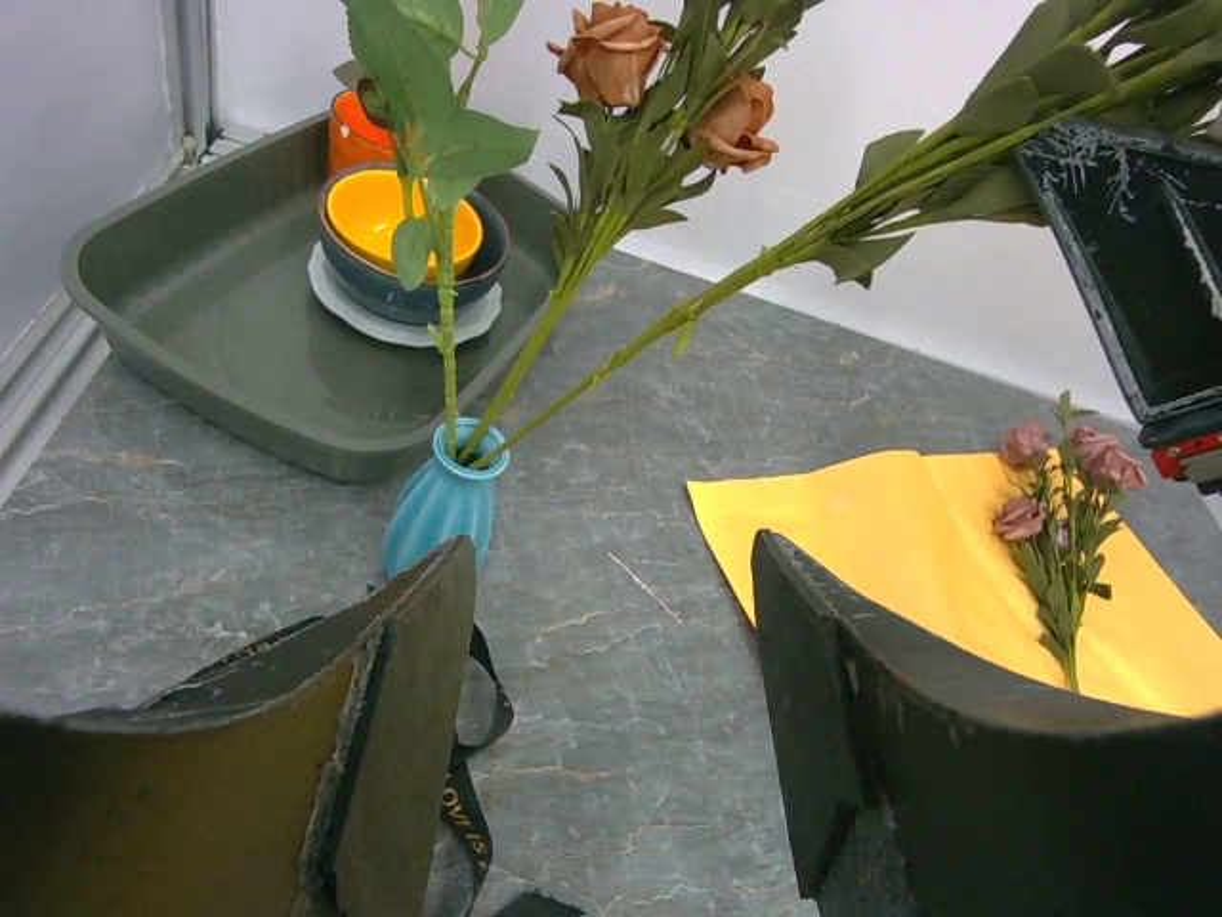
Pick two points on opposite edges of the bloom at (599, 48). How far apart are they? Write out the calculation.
Real size ≈ 3.4 cm
Edge pixels: (572, 36), (649, 71)
Size in pixels = √((649 - 572)² + (71 - 36)²) = 85 px
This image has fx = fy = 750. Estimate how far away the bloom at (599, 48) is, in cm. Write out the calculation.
Distance = focal length × real size / size in pixels = 750 × 3.4 / 85 = 30.0 cm
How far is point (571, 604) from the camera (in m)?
0.488
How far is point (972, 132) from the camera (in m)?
0.192
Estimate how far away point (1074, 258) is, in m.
0.187
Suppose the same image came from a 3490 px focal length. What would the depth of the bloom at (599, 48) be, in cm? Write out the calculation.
Distance = focal length × real size / size in pixels = 3490 × 3.4 / 85 = 139.6 cm
